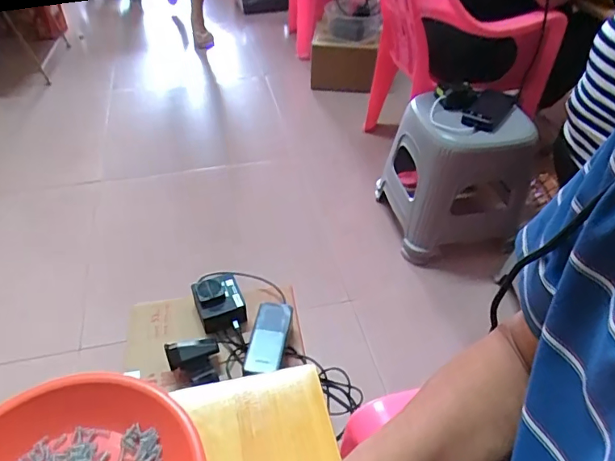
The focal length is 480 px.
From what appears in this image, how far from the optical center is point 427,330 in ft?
3.604

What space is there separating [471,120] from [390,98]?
0.724 meters

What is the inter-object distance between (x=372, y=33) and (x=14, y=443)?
1.963m

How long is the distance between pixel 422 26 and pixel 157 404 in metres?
1.178

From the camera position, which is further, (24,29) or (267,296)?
(24,29)

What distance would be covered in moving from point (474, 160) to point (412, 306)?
367 mm

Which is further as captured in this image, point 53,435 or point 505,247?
point 505,247

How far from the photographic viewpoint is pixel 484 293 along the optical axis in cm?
115.8

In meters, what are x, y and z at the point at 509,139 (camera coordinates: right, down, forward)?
(0.473, -0.214, 1.118)

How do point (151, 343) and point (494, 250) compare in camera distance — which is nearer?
point (151, 343)

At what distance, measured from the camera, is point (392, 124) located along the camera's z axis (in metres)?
1.847

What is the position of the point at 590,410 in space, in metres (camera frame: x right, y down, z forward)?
(0.152, 0.097, 0.256)

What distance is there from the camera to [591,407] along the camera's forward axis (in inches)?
10.03

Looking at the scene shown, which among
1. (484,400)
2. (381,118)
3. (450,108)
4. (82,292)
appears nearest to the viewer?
(484,400)

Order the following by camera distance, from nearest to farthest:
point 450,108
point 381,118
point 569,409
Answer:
point 569,409 < point 450,108 < point 381,118

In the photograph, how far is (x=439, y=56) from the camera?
127.0 centimetres

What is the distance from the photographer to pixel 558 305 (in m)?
0.278

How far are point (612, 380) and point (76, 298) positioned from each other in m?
1.583

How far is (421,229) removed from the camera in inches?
45.41

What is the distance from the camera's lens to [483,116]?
1.096 m

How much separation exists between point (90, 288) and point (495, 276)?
129.2 cm

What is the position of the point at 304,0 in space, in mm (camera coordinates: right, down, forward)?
(-13, -1021, 2120)

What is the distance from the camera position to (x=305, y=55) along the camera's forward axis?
2.356 m
